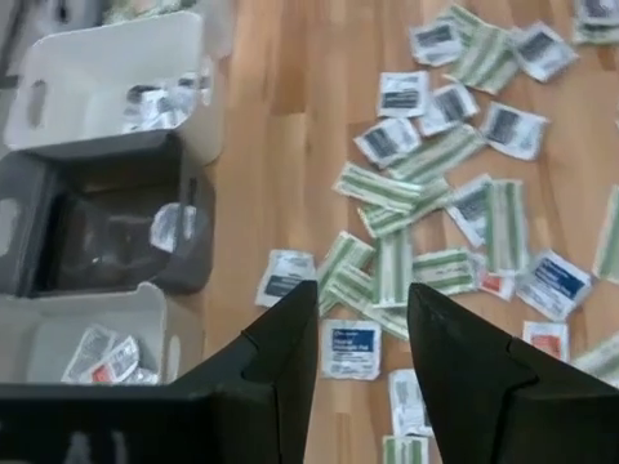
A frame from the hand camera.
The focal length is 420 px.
Prompt: To grab the white bin located at (12, 335), do I steer left or right?
Response: left

Prompt: how much do we shift the wrist sideways to center the fingers on the green-and-white bandage packet located at (384, 192)
Response: right: 3.9 cm

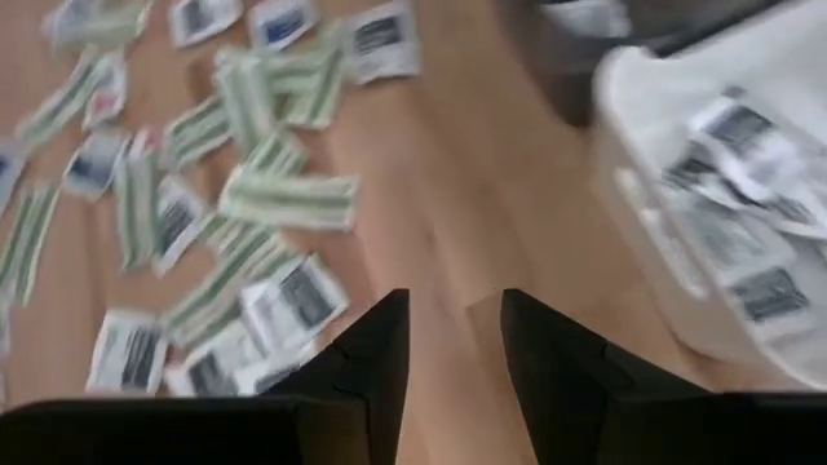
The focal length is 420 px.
Prompt: To grab the white bin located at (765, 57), do I steer left or right?
Response: right

Prompt: how much do we shift the wrist sideways to center the fingers on the small white packet located at (131, 346)
Response: left: 19.1 cm

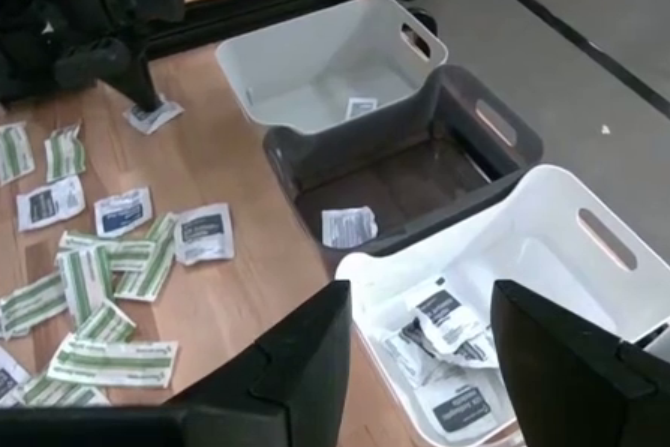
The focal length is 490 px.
Prompt: To grab the green-and-white strip packet located at (89, 363), do I steer left or right?
Response: left

Prompt: how much do we shift the wrist sideways to center the fingers on the white packet located at (204, 228)
Response: left: 16.8 cm

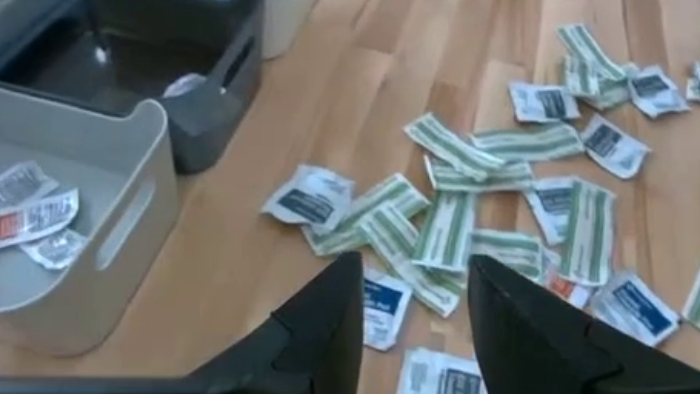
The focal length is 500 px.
Prompt: To grab the white packet located at (310, 200), do I steer left or right?
Response: left

Prompt: how much do we shift the wrist sideways to center the fingers on the green-and-white strip packet located at (586, 254)
Response: right: 13.5 cm

